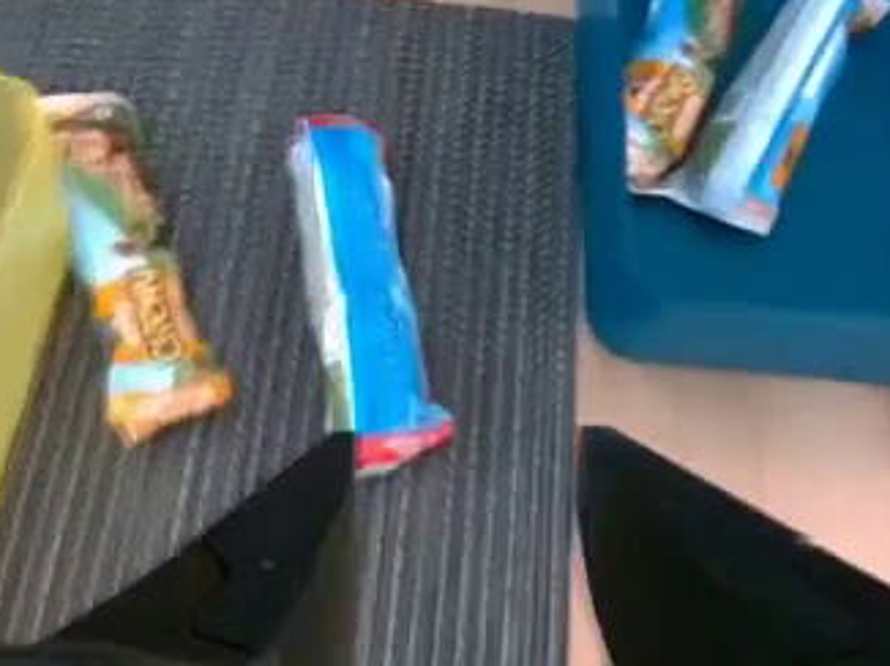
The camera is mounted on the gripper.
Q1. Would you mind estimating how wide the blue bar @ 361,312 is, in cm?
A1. Best guess: 3.3 centimeters.

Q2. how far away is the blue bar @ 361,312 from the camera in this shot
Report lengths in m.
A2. The camera is 0.290 meters from the blue bar @ 361,312.

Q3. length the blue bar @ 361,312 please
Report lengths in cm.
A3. Approximately 12.9 centimeters.

